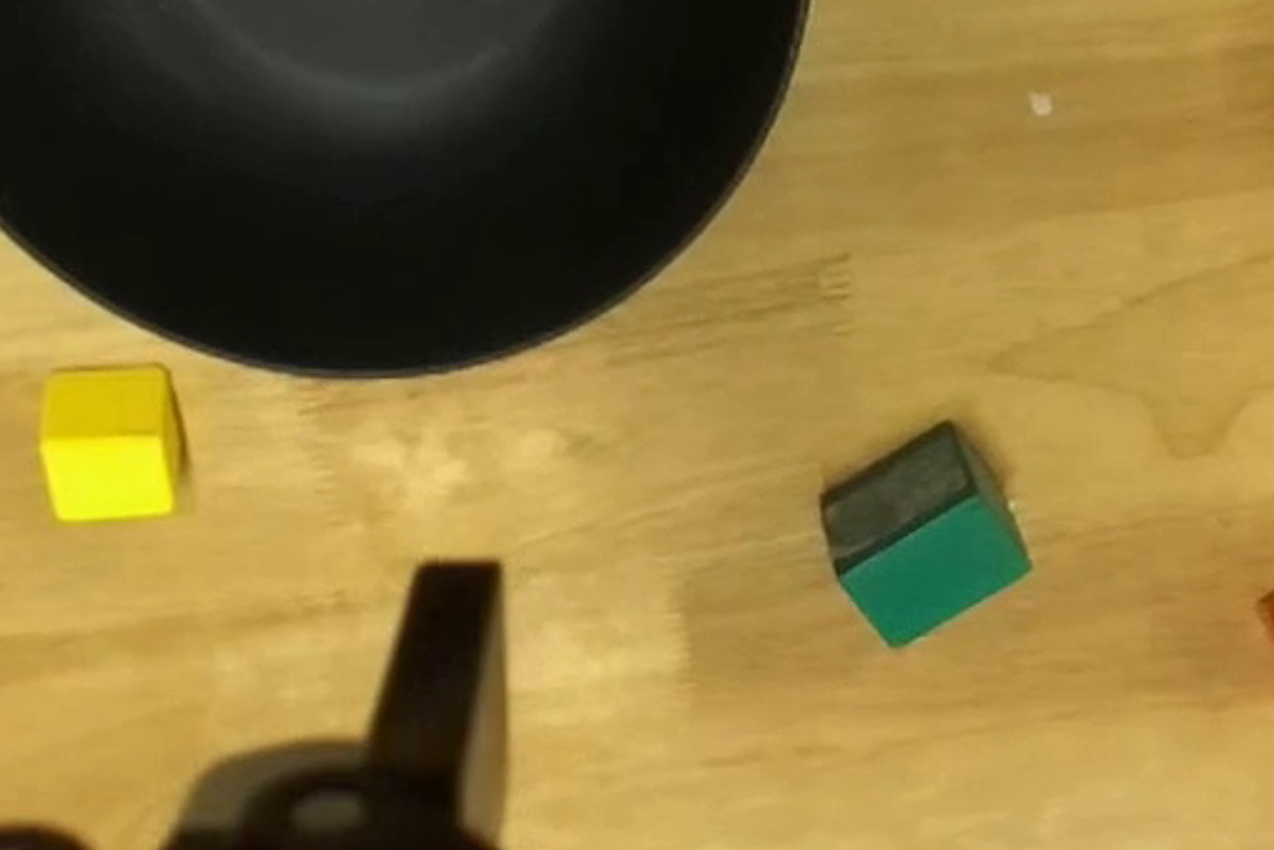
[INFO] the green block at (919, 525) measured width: 42 mm.
